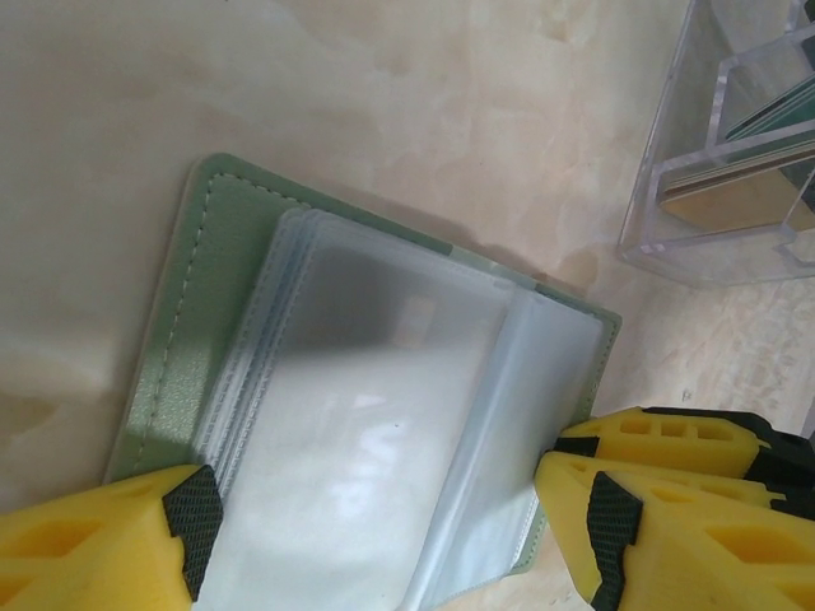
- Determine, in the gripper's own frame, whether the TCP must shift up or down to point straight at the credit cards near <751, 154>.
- up
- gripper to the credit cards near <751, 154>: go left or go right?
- right
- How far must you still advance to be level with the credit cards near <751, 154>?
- 9.4 centimeters
